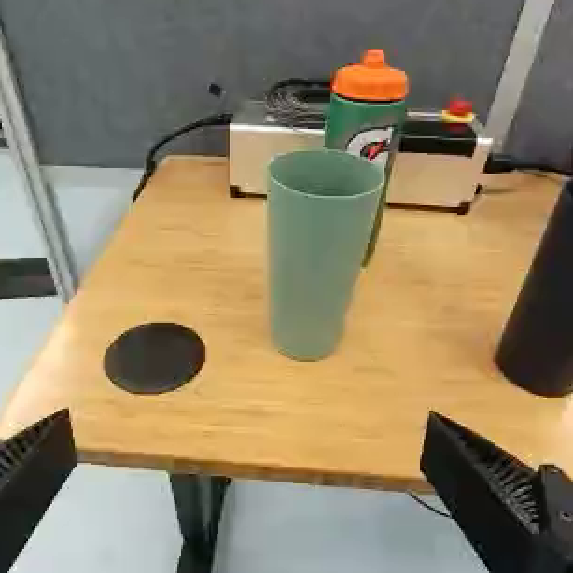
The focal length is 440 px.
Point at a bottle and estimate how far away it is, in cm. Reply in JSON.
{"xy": [368, 105], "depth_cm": 41.3}
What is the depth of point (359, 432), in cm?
35.5
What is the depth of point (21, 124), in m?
0.799
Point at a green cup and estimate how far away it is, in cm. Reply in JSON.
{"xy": [314, 254], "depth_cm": 33.3}
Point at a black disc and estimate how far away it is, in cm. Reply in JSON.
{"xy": [155, 357], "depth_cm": 41.6}
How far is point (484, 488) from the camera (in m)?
0.136
